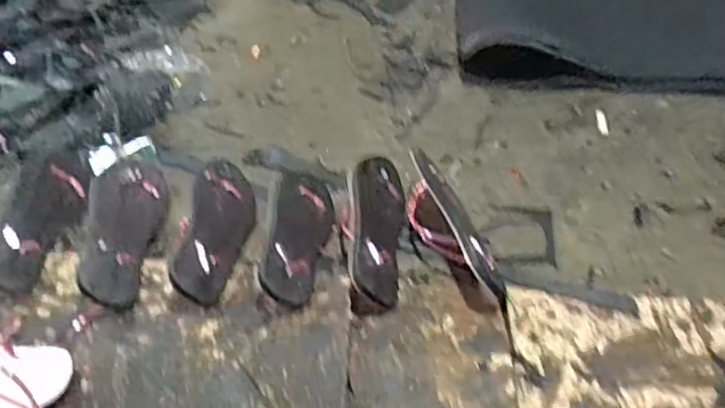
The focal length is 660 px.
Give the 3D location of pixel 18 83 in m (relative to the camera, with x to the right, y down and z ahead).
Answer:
(-0.570, -0.200, 1.089)

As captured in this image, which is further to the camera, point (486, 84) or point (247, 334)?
point (486, 84)

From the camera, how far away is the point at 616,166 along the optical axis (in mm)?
949

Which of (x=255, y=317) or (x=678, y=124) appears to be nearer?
(x=255, y=317)

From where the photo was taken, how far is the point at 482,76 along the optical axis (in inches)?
44.29

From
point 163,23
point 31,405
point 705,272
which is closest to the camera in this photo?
point 31,405

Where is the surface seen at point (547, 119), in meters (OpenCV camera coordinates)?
(0.292, -0.134, 1.033)

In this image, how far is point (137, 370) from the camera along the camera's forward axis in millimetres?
690

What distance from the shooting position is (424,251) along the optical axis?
830mm

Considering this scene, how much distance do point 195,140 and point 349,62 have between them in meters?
0.319

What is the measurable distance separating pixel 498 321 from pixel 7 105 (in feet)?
2.752

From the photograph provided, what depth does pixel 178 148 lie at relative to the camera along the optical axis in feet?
3.276

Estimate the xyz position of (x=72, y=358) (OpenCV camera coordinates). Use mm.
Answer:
(-311, 166, 705)

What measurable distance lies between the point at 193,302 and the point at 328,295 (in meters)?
0.153

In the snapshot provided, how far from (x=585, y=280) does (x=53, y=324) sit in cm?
62.0

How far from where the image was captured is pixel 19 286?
0.762 meters

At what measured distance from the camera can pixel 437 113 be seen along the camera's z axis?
1049mm

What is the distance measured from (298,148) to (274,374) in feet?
1.409

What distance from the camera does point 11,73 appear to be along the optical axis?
1.105 meters

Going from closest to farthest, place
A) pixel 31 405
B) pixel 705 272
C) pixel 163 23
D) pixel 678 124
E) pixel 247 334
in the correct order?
pixel 31 405, pixel 247 334, pixel 705 272, pixel 678 124, pixel 163 23

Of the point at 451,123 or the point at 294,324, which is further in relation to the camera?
the point at 451,123

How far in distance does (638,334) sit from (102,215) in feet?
2.101

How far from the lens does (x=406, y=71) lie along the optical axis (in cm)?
113.4
